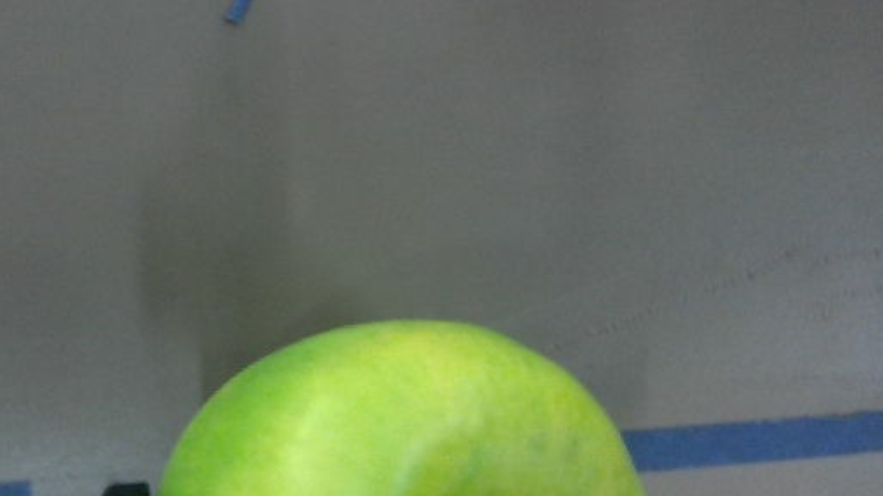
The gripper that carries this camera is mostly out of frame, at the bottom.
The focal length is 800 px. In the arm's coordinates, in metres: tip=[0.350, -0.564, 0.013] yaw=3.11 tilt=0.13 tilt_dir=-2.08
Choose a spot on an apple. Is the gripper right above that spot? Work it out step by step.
Apple: at (400, 483)
Going straight down, the gripper lands at: (392, 494)
Gap right in the picture ≈ -0.003 m
Gap up in the picture ≈ 0.015 m
Picture right, in the arm's axes = (cos(yaw), sin(yaw)) = (cos(3.11), sin(3.11)) = (-1.000, 0.032)
Picture up, in the arm's axes = (-sin(yaw), cos(yaw)) = (-0.032, -1.000)
Move = gap right × picture right + gap up × picture up = -0.003 × (-1.000, 0.032) + 0.015 × (-0.032, -1.000) = (0.003, -0.015) m
Target = tip + move = (0.350, -0.564) + (0.003, -0.015) = (0.353, -0.579) m
Distance to move = √(0.003² + (-0.015)²) = 0.015 m
Lined up (within 0.02 m)? 0.015 < 0.02, so yes
